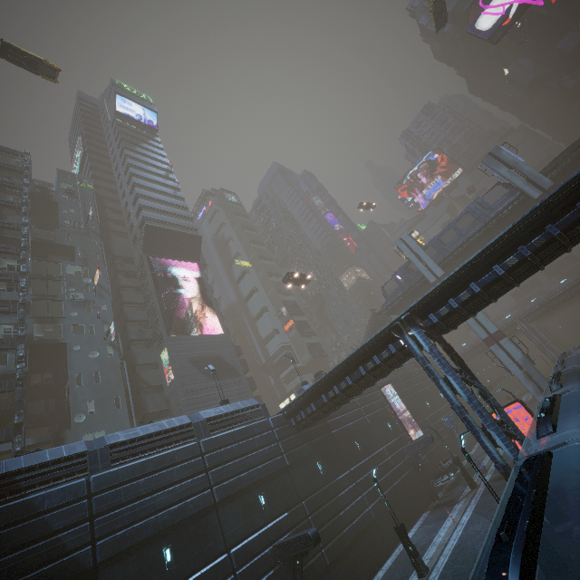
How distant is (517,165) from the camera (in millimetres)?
33438

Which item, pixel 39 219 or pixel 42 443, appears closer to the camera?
pixel 42 443

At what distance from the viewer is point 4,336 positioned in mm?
27344

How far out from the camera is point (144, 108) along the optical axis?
6588 centimetres

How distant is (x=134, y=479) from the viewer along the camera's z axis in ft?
51.3

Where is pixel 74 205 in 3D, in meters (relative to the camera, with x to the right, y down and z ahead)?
(-32.17, -12.66, 43.34)

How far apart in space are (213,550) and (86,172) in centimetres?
6494

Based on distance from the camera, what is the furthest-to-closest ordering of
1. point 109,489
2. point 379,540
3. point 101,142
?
point 101,142 > point 379,540 > point 109,489

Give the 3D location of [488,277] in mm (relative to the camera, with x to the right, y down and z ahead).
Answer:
(10205, -631, 14945)

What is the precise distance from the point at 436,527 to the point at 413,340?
15.4 metres

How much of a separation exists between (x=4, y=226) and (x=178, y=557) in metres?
38.0

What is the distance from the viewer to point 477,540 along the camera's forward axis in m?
17.1

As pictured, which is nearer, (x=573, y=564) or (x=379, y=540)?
(x=573, y=564)

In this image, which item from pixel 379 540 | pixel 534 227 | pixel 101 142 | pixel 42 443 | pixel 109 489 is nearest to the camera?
pixel 534 227

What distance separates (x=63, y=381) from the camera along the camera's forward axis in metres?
30.0

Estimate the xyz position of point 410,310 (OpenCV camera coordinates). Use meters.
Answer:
(7.31, 1.24, 17.66)

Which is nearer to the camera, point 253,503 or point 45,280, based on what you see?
point 253,503

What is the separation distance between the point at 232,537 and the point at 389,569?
11.5m

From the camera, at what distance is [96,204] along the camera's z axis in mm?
46344

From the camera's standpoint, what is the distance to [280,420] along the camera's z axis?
23641mm

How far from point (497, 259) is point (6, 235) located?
48021mm

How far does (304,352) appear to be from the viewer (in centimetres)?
6038

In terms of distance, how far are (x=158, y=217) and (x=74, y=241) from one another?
11741 mm
